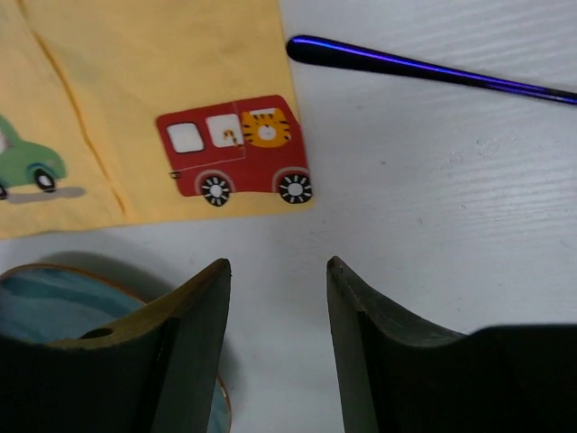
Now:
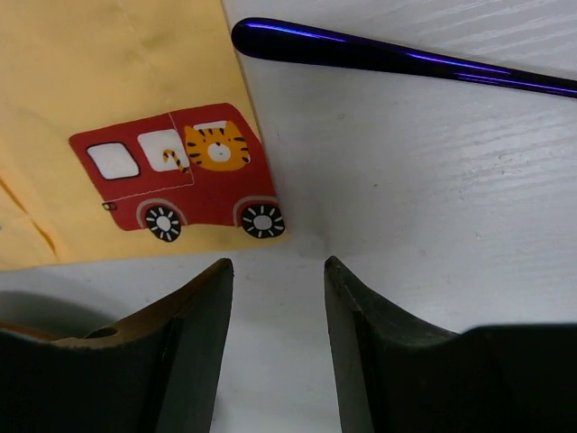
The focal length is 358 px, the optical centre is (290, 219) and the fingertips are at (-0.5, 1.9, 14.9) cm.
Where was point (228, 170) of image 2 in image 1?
[272, 146]
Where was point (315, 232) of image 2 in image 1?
[335, 200]
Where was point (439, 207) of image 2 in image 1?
[432, 182]
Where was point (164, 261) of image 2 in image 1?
[211, 223]
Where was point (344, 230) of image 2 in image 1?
[358, 199]
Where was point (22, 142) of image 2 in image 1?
[118, 120]
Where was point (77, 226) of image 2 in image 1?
[147, 192]
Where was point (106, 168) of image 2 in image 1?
[179, 143]
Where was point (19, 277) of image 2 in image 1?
[91, 236]
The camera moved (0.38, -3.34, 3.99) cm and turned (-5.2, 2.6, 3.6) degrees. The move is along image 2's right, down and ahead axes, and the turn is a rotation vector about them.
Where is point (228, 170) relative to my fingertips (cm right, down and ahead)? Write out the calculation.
Same point in image 1: (272, 146)
Lens distortion: small
Corrected for the turn = (272, 146) rotated by (5.2, -2.6, -3.6) degrees = (249, 113)
Disparity in y = 113 - 170 = -57 px
Pixels from centre = 113 - 219 = -106 px
Depth = (focal length * move down - pixels from centre * move ahead) / disparity = (358 * (-3.34) - (-106) * 3.99) / (-57) = (-1195.72 - (-422.94)) / (-57) = -772.78 / (-57) = 13.6 cm
Right of the camera = (x - centre x) * depth / focal length = (228 - 290) * 13.6 / 358 = -2.4 cm
Down from the camera = (y - centre y) * depth / focal length = (170 - 219) * 13.6 / 358 = -1.9 cm
Offset = (right, down, depth) - fingertips = (-2.4, -1.9, 13.6) - (-0.5, 1.9, 14.9) = (-1.9, -3.8, -1.3) cm
Between the fingers? no
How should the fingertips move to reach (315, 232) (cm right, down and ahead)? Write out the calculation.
Same point in image 1: (335, 200)
Lens distortion: small
Corrected for the turn = (335, 200) rotated by (5.2, -2.6, -3.6) degrees = (317, 165)
Disparity in y = 165 - 232 = -67 px
Pixels from centre = 165 - 219 = -54 px
Depth = (focal length * move down - pixels from centre * move ahead) / disparity = (358 * (-3.34) - (-54) * 3.99) / (-67) = (-1195.72 - (-215.46)) / (-67) = -980.26 / (-67) = 14.6 cm
Right of the camera = (x - centre x) * depth / focal length = (315 - 290) * 14.6 / 358 = 1.0 cm
Down from the camera = (y - centre y) * depth / focal length = (232 - 219) * 14.6 / 358 = 0.5 cm
Offset = (right, down, depth) - fingertips = (1.0, 0.5, 14.6) - (-0.5, 1.9, 14.9) = (1.5, -1.4, -0.3) cm
Between the fingers? maybe
